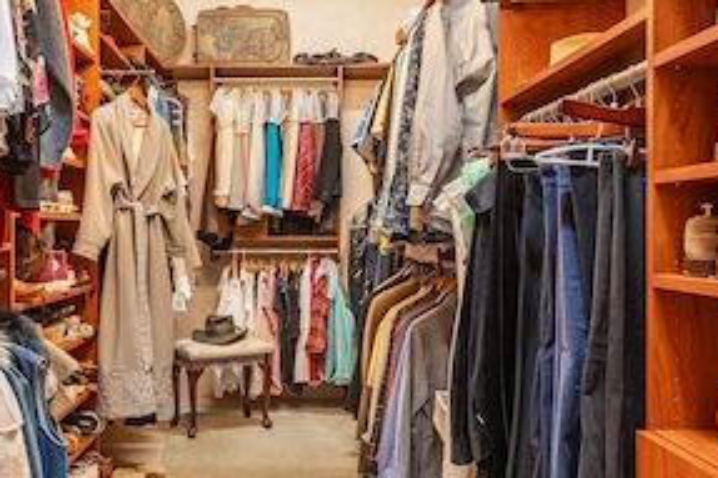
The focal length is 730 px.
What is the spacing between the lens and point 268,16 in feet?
14.3

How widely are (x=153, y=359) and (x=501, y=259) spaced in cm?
213

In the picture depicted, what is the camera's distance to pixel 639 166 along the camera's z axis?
1.35m

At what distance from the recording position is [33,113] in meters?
1.63

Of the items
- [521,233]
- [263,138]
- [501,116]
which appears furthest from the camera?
[263,138]

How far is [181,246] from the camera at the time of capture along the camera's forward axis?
11.4 feet

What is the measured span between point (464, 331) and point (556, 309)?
0.34 m

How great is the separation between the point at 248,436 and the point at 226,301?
2.78 ft

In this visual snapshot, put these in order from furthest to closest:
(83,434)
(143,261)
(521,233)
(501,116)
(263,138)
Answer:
1. (263,138)
2. (143,261)
3. (83,434)
4. (501,116)
5. (521,233)

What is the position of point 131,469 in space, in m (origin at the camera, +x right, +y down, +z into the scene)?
(-0.98, 0.98, 3.02)

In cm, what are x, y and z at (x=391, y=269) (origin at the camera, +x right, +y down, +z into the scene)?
(12, 13, 322)

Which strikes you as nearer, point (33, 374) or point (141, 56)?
point (33, 374)

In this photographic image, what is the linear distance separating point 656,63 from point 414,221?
3.56 feet

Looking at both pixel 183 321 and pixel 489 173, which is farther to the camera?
pixel 183 321

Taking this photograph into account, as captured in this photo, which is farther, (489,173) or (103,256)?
(103,256)

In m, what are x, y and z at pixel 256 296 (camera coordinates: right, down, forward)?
(-0.61, 0.34, 4.21)

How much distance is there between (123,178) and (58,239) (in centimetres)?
37

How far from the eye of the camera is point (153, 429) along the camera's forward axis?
377 cm

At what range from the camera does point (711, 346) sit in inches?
50.1

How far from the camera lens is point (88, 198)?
2807 millimetres

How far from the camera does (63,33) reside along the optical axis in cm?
173

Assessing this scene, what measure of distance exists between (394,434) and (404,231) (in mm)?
648

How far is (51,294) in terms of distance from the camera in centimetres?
244
